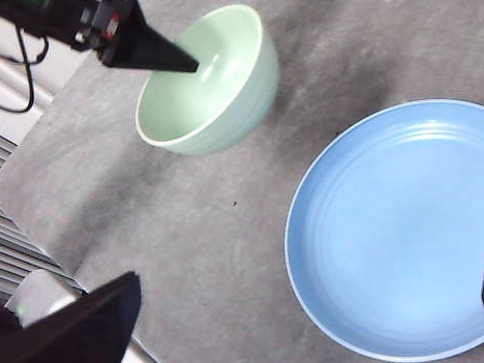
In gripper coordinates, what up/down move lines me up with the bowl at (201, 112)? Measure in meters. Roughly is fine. 0.03 meters down
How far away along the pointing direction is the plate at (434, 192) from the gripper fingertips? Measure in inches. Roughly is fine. 9 inches
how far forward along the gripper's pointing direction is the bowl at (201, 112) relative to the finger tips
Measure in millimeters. 317 millimeters
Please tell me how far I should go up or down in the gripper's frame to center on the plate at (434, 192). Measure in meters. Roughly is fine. 0.07 meters down
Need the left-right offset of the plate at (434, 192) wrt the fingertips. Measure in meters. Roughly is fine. 0.09 meters to the right
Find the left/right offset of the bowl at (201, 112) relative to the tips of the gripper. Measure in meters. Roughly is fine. 0.10 meters to the left
